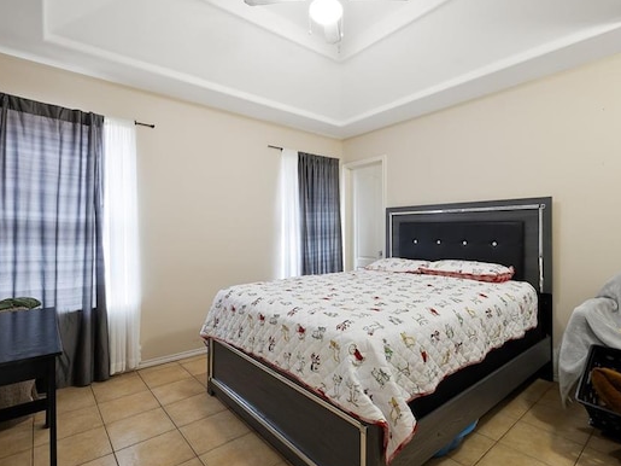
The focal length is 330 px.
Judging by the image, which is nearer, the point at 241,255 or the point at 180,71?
the point at 180,71

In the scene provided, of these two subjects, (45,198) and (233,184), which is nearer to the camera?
(45,198)

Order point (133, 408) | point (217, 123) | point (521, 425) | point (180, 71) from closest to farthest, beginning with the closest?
1. point (521, 425)
2. point (133, 408)
3. point (180, 71)
4. point (217, 123)

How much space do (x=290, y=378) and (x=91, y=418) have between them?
152cm

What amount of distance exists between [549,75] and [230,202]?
3.18 m

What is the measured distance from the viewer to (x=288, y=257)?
13.2ft

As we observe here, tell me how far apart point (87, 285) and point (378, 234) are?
126 inches

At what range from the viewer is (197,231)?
344 centimetres

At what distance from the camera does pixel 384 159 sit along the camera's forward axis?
4.14m

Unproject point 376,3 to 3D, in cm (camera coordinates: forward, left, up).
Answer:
(266, -54, 185)

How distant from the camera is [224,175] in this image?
11.9 feet

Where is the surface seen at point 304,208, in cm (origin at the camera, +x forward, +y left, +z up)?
(413, 7, 31)

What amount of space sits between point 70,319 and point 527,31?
4.15m

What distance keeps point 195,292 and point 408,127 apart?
118 inches

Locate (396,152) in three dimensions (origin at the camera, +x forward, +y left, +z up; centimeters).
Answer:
(401, -105, 98)

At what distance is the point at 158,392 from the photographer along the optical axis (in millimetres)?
2628

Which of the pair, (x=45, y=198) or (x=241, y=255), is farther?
(x=241, y=255)

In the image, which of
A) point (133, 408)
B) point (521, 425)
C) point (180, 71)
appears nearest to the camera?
point (521, 425)

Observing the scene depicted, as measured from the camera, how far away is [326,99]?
12.5ft

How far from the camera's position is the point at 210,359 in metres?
2.54

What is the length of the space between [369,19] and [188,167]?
2.16 metres

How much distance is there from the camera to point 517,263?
2821mm

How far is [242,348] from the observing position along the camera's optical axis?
6.85 feet
